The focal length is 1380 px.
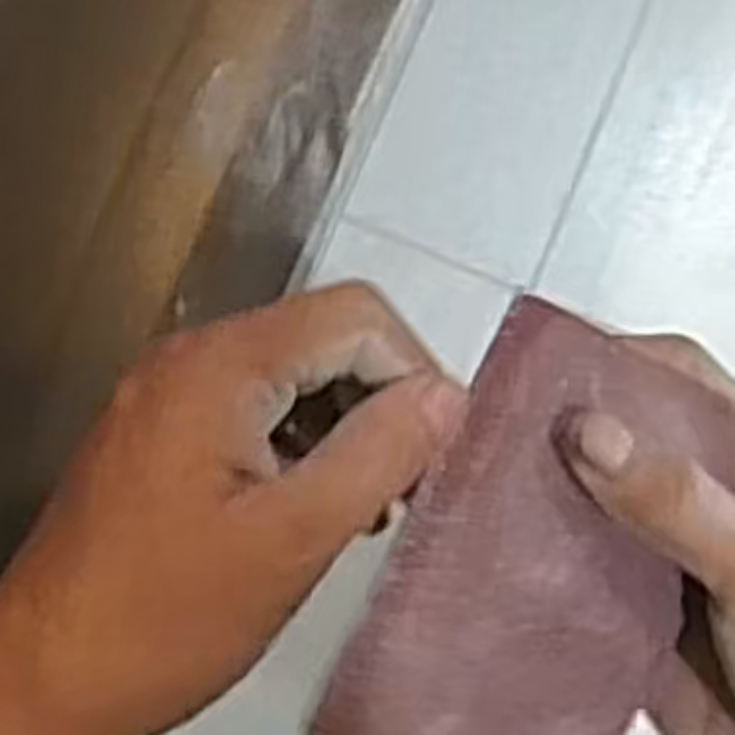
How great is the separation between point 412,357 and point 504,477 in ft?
0.12

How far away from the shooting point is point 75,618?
0.973 feet

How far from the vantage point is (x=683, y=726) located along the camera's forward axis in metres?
0.36

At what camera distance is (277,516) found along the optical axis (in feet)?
1.01

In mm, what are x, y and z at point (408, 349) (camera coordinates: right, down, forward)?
(10, -4, 343)

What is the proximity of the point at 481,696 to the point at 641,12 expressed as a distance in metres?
1.05

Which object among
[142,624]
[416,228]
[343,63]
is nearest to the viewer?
[142,624]

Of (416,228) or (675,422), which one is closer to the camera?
(675,422)

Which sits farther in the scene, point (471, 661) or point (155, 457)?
point (471, 661)

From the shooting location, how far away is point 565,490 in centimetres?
34.3

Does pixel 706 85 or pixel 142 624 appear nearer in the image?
pixel 142 624

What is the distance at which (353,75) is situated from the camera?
17.26 inches

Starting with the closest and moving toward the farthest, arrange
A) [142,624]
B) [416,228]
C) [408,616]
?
1. [142,624]
2. [408,616]
3. [416,228]

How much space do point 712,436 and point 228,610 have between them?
0.427 ft

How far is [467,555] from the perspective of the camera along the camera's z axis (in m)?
0.34

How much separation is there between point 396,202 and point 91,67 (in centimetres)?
82.4

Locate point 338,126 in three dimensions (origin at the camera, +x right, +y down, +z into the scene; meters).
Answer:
(-0.009, -0.077, 0.439)

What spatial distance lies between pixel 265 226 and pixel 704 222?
0.91 metres

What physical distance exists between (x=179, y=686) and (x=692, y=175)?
1064mm

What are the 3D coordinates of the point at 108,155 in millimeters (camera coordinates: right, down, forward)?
(-82, -67, 439)

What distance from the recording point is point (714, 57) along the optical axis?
128.4 cm

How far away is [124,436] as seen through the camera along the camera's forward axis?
313 millimetres

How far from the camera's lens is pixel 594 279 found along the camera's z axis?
1271 mm
